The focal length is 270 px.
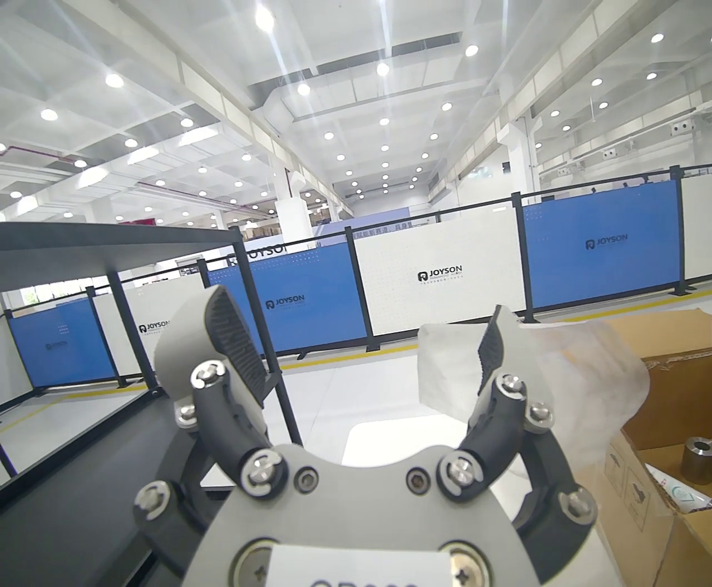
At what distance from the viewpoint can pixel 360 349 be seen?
264.1cm

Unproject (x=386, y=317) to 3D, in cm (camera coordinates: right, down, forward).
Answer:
(22.2, 22.4, 251.9)

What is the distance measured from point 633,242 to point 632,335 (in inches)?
107.46

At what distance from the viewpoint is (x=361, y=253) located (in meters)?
2.418

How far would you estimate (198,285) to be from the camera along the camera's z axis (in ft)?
8.397

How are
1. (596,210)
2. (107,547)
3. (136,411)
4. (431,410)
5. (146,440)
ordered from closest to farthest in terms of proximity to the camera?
(107,547), (146,440), (136,411), (431,410), (596,210)

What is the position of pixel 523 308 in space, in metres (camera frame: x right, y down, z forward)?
(1.469, 0.132, 2.416)

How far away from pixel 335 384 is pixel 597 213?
8.702 feet

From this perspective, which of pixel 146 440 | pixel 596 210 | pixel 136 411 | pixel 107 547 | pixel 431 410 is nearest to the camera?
pixel 107 547

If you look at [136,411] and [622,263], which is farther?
[622,263]

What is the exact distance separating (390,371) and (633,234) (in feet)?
8.143

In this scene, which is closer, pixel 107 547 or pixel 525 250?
pixel 107 547

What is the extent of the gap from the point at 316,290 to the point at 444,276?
3.889 ft

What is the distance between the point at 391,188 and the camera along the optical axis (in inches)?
285.86

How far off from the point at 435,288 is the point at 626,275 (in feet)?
5.758

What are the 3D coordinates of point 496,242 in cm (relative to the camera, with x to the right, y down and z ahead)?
(116.6, -45.5, 231.1)

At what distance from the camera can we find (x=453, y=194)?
715.2cm

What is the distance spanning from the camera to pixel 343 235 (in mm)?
2484

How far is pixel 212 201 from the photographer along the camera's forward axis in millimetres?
6700

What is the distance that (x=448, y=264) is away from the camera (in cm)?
238.1

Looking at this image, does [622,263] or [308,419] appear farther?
[622,263]

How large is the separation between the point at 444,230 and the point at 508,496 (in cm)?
219.0

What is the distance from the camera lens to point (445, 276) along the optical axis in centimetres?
240.3
